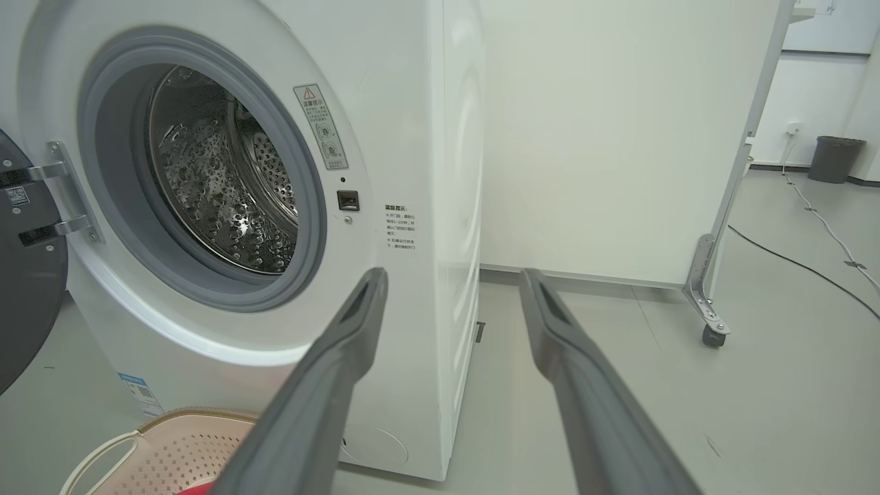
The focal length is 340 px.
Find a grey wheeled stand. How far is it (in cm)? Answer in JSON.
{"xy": [716, 331], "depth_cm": 77.4}
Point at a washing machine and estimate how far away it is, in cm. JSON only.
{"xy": [243, 136], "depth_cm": 73.1}
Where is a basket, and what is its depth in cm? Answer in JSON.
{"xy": [184, 444], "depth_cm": 49.2}
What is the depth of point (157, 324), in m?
0.47
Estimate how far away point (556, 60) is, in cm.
74.3
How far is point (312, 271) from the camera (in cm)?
39.2
